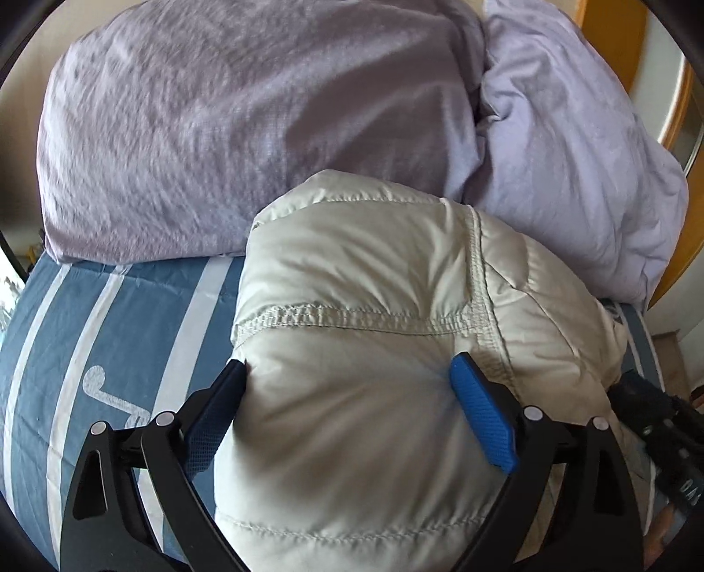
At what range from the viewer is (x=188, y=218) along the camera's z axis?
21.4 centimetres

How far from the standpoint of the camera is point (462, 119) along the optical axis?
212 millimetres

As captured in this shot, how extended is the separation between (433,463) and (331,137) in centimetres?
21.3

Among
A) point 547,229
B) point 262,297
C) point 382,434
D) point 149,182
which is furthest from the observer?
point 547,229

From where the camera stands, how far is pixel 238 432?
0.086 meters

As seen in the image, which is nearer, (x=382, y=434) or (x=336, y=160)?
(x=382, y=434)

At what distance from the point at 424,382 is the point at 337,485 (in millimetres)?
53

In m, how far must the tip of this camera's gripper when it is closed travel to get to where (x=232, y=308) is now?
0.146

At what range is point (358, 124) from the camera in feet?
0.619

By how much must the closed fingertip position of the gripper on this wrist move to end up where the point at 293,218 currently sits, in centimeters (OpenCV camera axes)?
(-3.2, -7.1, 1.3)

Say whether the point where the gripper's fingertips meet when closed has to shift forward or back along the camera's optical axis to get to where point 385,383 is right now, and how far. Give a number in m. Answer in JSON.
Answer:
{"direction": "back", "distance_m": 0.032}

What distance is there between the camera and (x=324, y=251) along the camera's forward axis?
125 millimetres

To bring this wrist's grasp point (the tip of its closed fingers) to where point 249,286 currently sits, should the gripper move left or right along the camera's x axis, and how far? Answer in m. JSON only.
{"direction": "left", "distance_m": 0.051}

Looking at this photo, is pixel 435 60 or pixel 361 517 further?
pixel 435 60

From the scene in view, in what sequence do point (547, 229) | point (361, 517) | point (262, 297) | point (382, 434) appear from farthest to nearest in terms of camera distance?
point (547, 229), point (262, 297), point (382, 434), point (361, 517)

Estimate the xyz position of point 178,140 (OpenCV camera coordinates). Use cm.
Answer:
(-13.9, -11.5, 16.2)

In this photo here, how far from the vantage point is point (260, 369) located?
101 mm

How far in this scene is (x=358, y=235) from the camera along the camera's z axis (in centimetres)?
12.9

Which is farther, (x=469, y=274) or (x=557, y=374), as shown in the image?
(x=469, y=274)

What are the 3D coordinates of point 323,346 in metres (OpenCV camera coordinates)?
(-0.011, 0.024, 0.103)

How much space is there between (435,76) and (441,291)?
21.1cm

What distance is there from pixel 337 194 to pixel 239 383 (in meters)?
0.111

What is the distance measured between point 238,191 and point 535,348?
22.8cm

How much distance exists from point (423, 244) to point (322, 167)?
0.115 m

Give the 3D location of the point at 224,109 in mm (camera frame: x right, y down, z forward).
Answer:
(-96, -131, 156)

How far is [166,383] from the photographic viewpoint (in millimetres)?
174

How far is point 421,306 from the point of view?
0.119m
